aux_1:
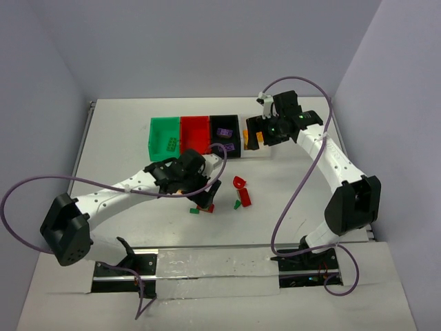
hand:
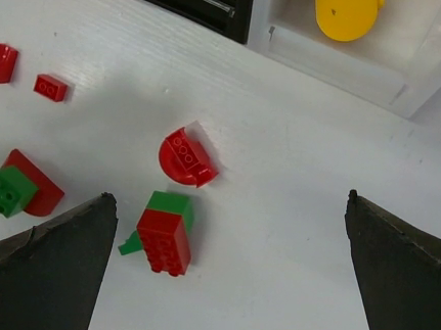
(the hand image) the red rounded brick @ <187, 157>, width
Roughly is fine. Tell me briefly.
Just about 39 mm.
